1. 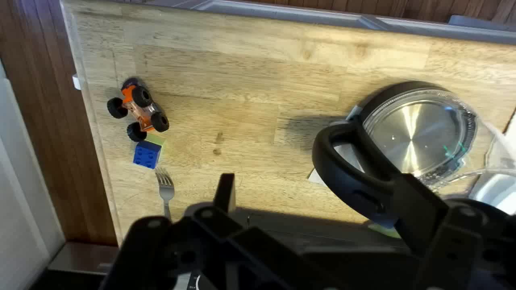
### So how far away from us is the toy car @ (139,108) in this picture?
391 millimeters

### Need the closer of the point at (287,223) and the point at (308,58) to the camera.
the point at (308,58)

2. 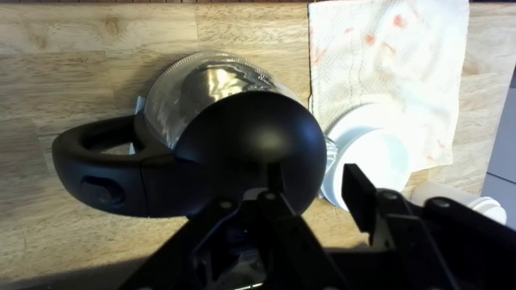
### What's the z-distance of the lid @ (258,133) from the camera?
184 millimeters

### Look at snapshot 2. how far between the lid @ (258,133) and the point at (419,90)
387 millimeters

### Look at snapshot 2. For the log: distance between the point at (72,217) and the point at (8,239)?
69 millimeters

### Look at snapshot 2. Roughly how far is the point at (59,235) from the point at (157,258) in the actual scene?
351 millimeters

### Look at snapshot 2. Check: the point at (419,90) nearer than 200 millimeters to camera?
no

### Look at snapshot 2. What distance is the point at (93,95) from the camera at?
321 millimeters

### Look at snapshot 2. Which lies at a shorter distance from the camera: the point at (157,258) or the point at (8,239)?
the point at (157,258)

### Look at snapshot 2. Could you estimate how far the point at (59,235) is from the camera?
360 millimeters

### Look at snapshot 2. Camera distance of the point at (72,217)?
358 millimeters

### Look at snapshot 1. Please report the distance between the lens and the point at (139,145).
427 millimeters

